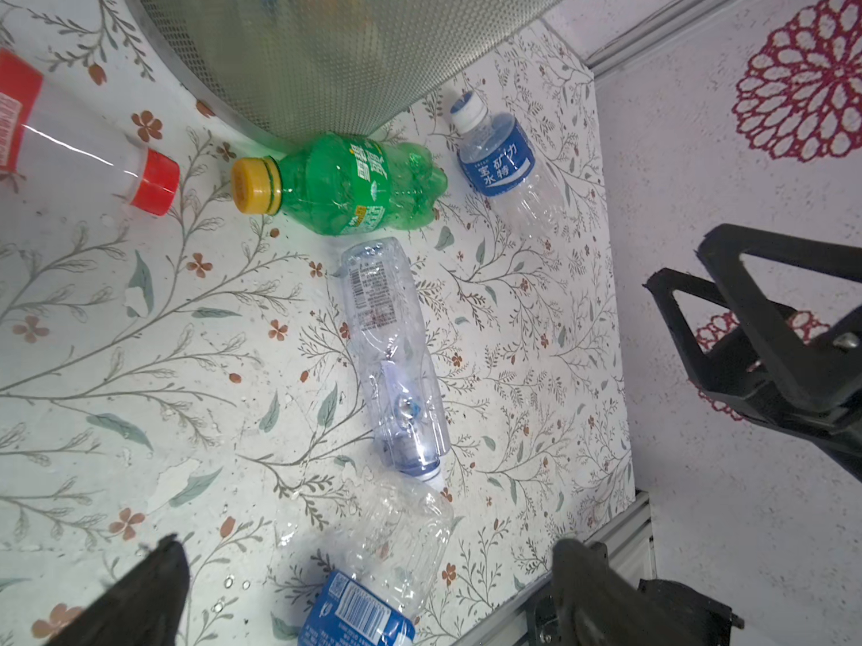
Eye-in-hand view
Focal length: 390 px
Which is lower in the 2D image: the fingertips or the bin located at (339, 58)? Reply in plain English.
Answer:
In the 2D image, the fingertips appear lower than the bin located at (339, 58).
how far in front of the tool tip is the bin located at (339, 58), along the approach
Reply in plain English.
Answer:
About 16.9 cm, forward only.
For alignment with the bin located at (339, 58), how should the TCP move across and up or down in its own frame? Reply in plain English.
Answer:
It's 2.0 cm left and 11.9 cm up.
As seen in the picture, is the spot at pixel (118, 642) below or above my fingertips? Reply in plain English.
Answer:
The spot at pixel (118, 642) appears below the fingertips in the picture.
